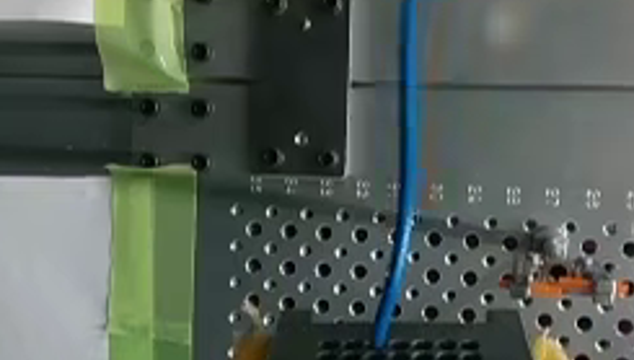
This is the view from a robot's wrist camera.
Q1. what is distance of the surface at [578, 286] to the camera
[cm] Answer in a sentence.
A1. The range from the camera to the surface at [578, 286] is 38.7 cm.

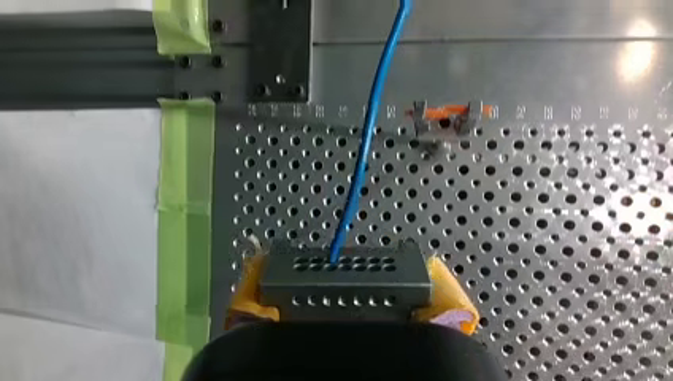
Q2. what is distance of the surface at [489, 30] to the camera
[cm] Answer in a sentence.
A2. The range from the camera to the surface at [489, 30] is 37.5 cm.

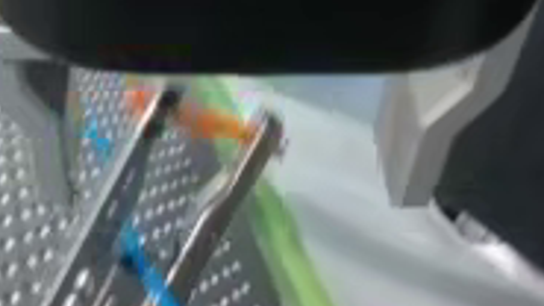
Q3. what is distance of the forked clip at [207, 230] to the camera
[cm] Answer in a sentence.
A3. The range from the camera to the forked clip at [207, 230] is 19.9 cm.

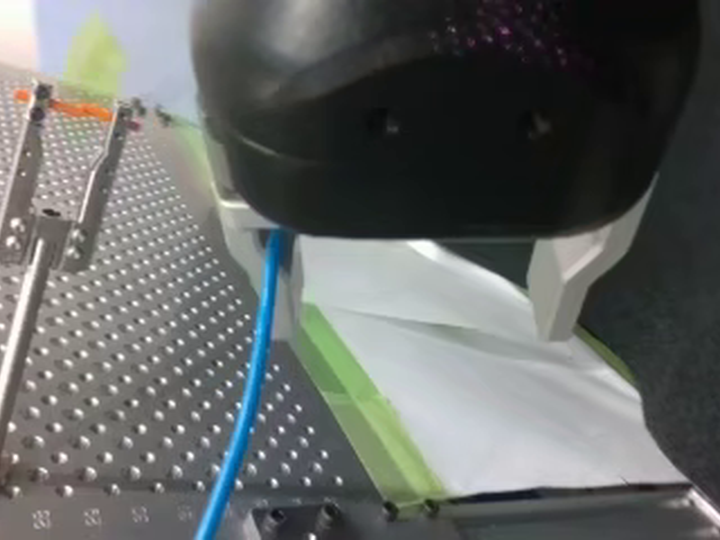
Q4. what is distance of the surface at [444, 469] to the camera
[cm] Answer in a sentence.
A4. The range from the camera to the surface at [444, 469] is 42.3 cm.

